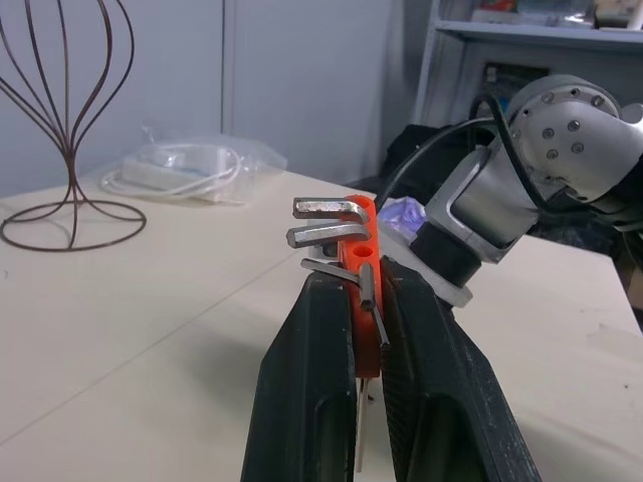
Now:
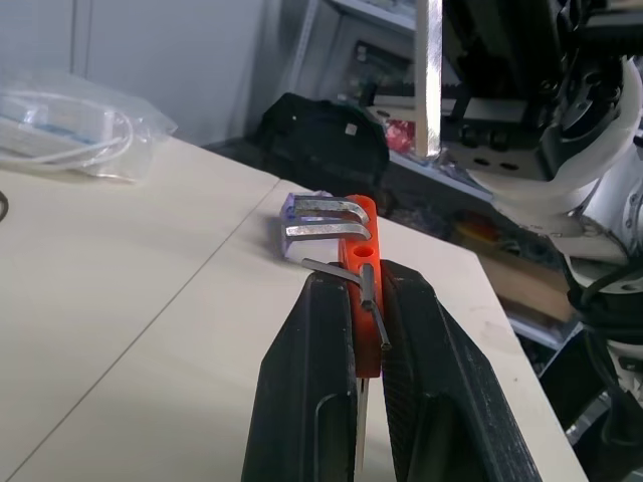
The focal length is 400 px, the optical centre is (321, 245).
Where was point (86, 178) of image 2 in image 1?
[206, 203]
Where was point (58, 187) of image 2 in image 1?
[183, 210]
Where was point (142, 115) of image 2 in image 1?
[250, 151]
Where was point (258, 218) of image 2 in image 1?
hidden
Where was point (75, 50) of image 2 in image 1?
[222, 116]
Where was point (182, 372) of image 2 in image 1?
[232, 336]
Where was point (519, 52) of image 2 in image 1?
moved
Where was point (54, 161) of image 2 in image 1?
[182, 191]
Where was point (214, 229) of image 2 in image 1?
hidden
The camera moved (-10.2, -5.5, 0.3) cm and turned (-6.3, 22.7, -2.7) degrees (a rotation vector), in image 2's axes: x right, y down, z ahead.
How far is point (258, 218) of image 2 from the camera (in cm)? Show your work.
Match in image 1: hidden, so can't triangulate
Depth by eye ≈ 54.0 cm
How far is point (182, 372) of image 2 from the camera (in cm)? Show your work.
Match in image 1: (232, 336)
Lens distortion: small
Without the rotation = (232, 336) rotated by (6.3, -22.7, 2.7) degrees = (38, 294)
Disparity in x = 38 - 182 = -144 px
Pixels from centre = 38 - 321 = -283 px
Depth = (focal length × move right - pixels from centre × move ahead) / disparity = (400 × (-10.2) - (-283) × 0.3) / (-144) = (-4080 - (-84.9)) / (-144) = -3995.1 / (-144) = 27.7 cm
